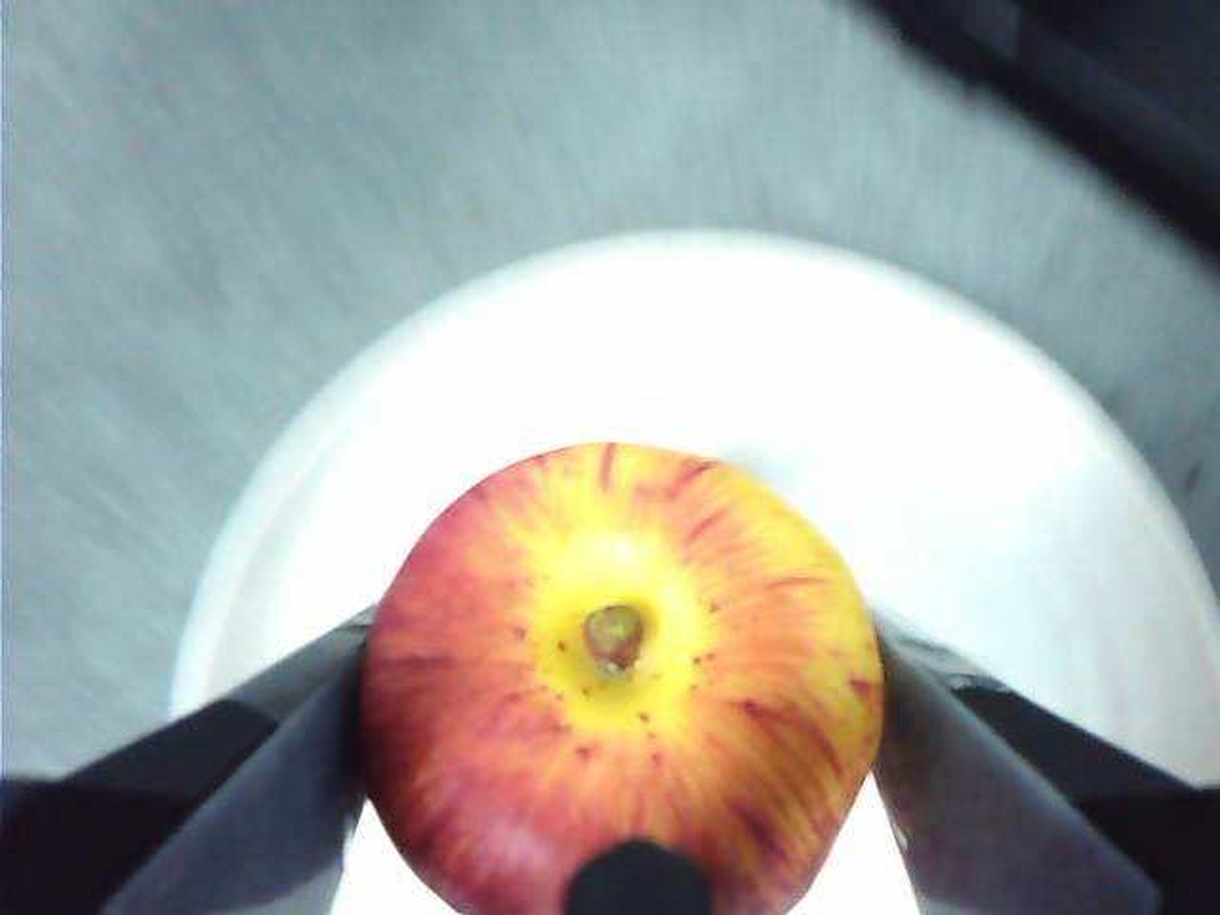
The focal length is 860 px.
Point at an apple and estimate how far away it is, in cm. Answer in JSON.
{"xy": [620, 649], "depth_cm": 9.3}
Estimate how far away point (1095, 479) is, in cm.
19.6
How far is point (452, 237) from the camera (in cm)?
21.3
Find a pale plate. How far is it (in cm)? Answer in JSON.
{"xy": [994, 515], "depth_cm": 19.0}
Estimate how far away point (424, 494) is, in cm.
19.1
